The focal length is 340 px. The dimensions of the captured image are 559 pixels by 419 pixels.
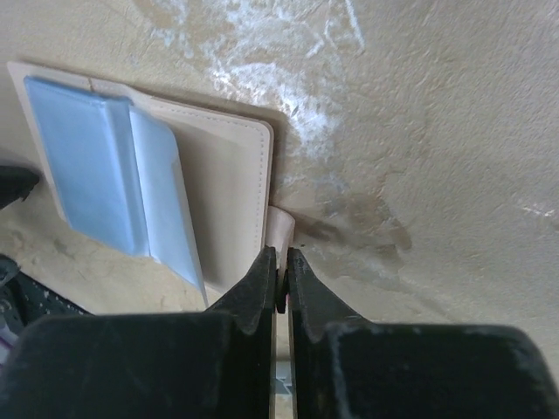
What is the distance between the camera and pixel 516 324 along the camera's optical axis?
0.139m

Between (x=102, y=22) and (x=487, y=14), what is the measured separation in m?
0.151

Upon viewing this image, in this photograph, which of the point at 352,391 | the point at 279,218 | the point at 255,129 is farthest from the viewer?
the point at 279,218

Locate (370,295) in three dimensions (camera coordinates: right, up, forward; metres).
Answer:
(0.040, -0.038, 0.164)

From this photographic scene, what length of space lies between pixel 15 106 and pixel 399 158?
0.223m

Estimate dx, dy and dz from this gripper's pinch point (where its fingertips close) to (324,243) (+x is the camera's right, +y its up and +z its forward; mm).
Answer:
(19, 5, 10)

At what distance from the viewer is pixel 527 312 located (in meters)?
0.135

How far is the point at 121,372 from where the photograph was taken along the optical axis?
0.100 feet

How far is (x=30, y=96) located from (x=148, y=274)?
0.406ft

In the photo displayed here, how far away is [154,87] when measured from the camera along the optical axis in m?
0.156

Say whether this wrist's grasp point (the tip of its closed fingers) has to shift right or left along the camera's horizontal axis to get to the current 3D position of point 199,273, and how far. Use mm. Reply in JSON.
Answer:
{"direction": "left", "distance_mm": 44}

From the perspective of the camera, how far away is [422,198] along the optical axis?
13.0 centimetres

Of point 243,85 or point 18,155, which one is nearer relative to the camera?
point 243,85

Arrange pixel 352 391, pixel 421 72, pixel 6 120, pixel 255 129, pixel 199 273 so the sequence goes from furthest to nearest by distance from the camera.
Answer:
pixel 6 120 → pixel 199 273 → pixel 255 129 → pixel 421 72 → pixel 352 391

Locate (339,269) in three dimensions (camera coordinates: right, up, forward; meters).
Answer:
(0.025, -0.026, 0.163)

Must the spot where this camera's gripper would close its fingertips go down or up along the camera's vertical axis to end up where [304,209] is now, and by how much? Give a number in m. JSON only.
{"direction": "up", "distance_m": 0.020}

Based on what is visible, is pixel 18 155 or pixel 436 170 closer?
pixel 436 170

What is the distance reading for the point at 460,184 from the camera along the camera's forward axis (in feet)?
0.399

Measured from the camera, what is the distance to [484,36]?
99 millimetres

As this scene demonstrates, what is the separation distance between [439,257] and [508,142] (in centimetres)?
5.1

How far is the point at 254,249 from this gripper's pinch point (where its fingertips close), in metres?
0.021

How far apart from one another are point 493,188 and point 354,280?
72mm

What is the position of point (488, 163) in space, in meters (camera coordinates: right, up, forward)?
(0.068, 0.017, 0.115)

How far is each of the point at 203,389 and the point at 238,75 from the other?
128mm

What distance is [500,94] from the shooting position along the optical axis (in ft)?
0.341

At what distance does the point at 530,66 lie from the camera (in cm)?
9.8

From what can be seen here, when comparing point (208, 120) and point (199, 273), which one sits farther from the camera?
point (199, 273)
